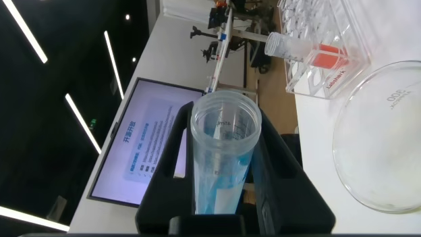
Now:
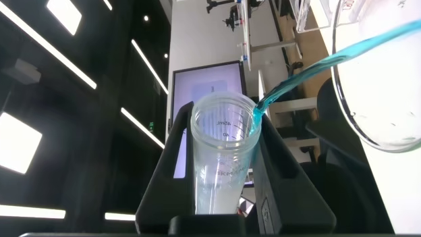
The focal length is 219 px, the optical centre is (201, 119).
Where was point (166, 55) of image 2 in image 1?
[134, 59]
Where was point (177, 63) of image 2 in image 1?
[143, 72]
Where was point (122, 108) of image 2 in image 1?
[67, 94]
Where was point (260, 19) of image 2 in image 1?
[232, 61]
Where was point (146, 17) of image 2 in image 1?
[127, 16]
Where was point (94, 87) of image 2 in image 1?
[44, 61]
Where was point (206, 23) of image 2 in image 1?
[184, 47]
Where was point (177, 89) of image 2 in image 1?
[135, 96]
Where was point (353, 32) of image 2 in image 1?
[325, 106]
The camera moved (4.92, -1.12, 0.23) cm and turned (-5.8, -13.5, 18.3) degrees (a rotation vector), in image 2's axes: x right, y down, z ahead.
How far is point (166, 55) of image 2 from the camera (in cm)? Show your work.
Same point in image 1: (134, 59)
Lens distortion: small
Without the rotation = (134, 59) rotated by (5.8, 13.5, -18.3) degrees = (167, 54)
Shift in x = 167 − 166 = 1 px, too small to triangulate
Depth by eye ≈ 625.8 cm
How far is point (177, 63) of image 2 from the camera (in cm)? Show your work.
Same point in image 1: (143, 72)
Lens distortion: small
Without the rotation = (143, 72) rotated by (5.8, 13.5, -18.3) degrees = (179, 63)
Shift in x = 179 − 177 = 2 px, too small to triangulate
Depth by eye ≈ 394.6 cm
